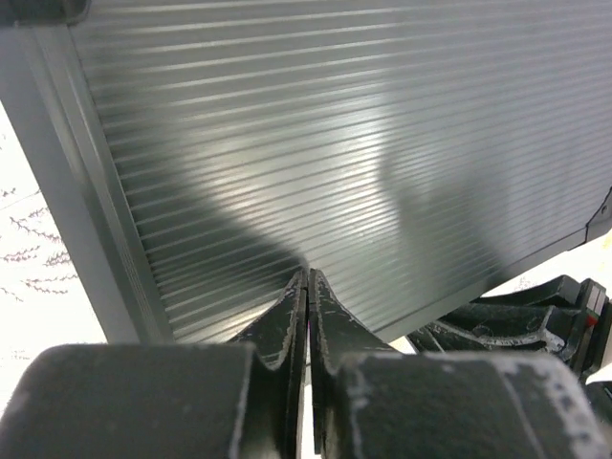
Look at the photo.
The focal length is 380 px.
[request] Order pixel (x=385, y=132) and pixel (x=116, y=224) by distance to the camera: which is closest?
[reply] pixel (x=116, y=224)
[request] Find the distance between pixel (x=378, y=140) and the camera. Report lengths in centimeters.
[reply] 14.6
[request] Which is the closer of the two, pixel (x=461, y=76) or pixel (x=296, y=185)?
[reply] pixel (x=296, y=185)
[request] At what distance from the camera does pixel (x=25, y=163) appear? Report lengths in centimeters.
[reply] 17.5
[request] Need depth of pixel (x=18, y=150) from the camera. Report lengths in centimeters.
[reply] 17.2
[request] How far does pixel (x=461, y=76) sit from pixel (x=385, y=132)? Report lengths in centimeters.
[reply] 4.4
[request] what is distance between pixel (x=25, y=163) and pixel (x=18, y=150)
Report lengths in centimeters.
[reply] 0.6
